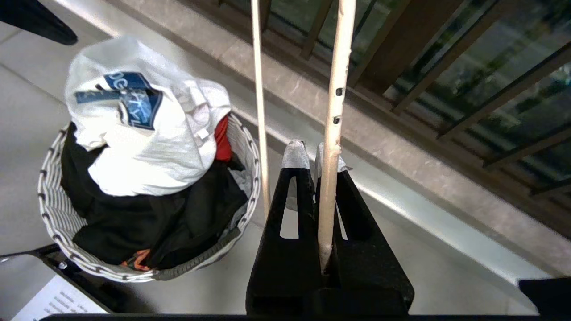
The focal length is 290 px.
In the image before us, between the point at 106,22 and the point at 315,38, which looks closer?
the point at 315,38

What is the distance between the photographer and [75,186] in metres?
0.49

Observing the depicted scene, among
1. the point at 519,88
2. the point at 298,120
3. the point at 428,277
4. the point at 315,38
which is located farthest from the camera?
the point at 428,277

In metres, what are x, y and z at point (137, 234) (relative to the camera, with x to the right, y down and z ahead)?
(-0.251, 0.122, 0.481)

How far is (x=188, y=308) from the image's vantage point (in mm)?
750

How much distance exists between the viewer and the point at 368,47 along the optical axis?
58.4 centimetres

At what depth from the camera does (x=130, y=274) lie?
1.395 feet

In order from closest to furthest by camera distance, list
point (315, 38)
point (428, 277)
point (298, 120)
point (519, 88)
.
point (519, 88), point (315, 38), point (298, 120), point (428, 277)

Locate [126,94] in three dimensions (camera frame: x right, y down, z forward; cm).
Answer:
(-21.4, -8.9, 38.4)

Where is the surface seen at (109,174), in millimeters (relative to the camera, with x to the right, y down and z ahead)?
(-278, 21, 449)

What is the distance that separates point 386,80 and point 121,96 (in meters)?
0.52

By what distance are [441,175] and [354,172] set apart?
23.0cm

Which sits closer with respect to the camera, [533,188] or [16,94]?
[533,188]

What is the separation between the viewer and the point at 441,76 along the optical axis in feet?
1.86

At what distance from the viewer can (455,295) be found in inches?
33.77

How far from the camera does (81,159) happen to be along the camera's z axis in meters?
0.49

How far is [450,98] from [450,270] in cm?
56.6

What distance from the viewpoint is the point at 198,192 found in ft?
1.61

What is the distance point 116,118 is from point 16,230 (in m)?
0.54

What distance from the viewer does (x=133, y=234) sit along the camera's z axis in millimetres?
481

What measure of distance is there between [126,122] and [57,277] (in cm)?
30.2

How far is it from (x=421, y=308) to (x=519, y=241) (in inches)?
13.18
